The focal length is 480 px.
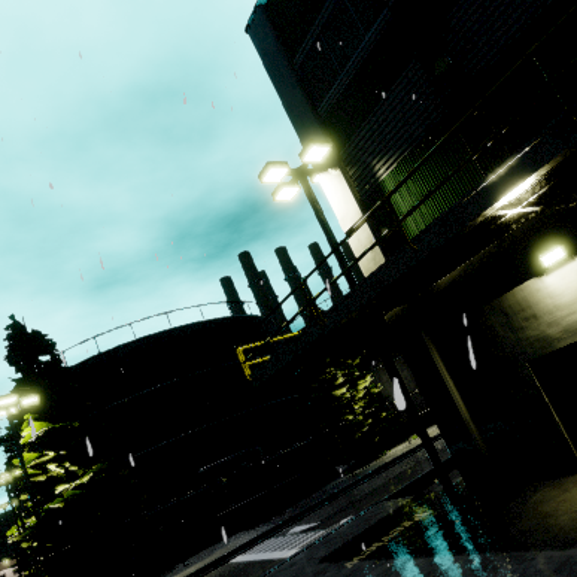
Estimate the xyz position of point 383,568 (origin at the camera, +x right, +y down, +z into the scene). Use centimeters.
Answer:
(188, 543, 886)

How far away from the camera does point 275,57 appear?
14487mm

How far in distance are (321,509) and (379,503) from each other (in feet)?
24.1

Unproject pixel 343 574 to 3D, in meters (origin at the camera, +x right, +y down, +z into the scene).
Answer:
(1.19, 6.01, 9.67)

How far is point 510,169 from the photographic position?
6.21 metres

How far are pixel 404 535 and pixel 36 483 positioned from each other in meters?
19.6

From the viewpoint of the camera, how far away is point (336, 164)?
13.0 m

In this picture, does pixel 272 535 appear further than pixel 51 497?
No

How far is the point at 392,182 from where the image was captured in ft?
38.6

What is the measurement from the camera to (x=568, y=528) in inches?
264

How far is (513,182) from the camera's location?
6205 millimetres

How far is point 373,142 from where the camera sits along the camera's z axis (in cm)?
1209

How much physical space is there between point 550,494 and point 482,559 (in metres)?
2.45

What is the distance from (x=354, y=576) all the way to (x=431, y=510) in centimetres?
311

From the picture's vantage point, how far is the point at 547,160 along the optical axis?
5.79 meters

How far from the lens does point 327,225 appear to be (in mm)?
13270

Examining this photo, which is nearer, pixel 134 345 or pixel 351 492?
pixel 351 492

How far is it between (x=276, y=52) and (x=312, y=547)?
14461mm

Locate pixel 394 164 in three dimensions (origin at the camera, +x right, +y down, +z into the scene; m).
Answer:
(2.65, -3.03, 11.65)

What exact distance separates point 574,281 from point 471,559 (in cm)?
528

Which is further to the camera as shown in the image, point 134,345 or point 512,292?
point 134,345

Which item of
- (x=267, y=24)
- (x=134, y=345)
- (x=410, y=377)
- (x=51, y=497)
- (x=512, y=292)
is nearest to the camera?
(x=512, y=292)

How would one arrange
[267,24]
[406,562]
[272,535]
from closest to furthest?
[406,562], [267,24], [272,535]
